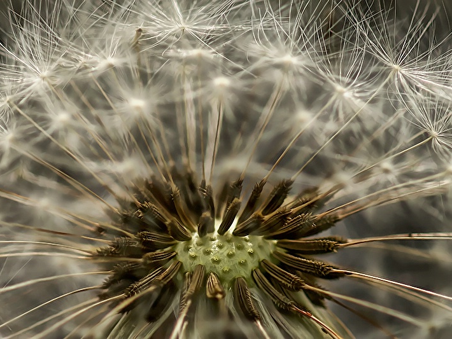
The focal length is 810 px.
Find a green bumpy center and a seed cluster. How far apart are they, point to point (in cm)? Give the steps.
Green bumpy center: at (225, 254), depth ≈ 4.0 cm
Seed cluster: at (219, 247), depth ≈ 4.1 cm
Gap in the image plane ≈ 0.0 cm
Depth gap = 4.1 − 4.0 = 0.1 cm
Distance = √(gap in the image plane² + depth gap²) = √(0.0² + 0.1²) = 0.1 cm
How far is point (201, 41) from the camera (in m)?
0.04
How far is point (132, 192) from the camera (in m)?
0.04
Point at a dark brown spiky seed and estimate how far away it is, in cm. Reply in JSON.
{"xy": [307, 266], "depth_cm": 4.0}
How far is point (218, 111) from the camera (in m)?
0.04
